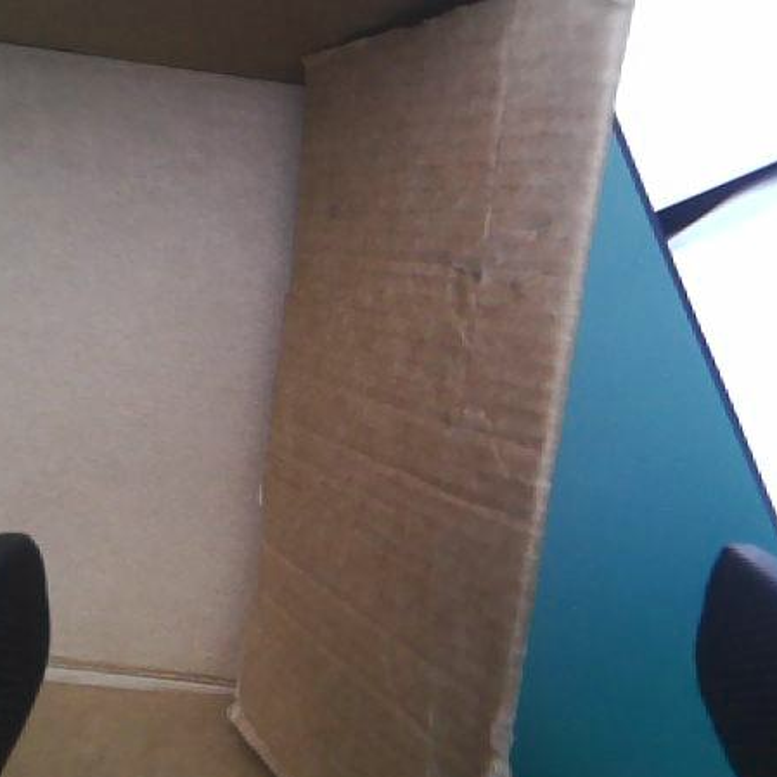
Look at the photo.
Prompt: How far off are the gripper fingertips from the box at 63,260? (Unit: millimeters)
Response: 171 millimeters from the fingertips.

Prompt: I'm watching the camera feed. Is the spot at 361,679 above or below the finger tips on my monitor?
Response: In the image, the spot at 361,679 is below the finger tips.

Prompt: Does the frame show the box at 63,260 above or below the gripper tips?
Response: The box at 63,260 appears above the gripper tips in the frame.

